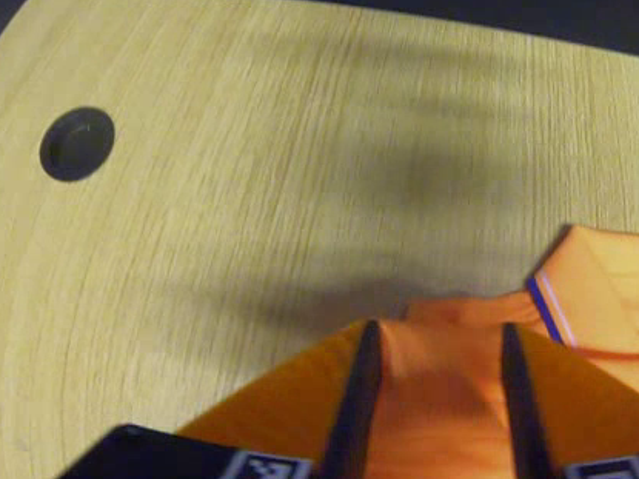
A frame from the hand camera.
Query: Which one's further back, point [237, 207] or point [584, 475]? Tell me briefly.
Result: Looks like point [237, 207].
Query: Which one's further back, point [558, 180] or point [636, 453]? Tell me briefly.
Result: Looks like point [558, 180].
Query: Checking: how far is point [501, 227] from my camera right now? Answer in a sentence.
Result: Its depth is about 9.9 in.
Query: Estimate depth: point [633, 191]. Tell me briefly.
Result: 9.7 in from the camera.
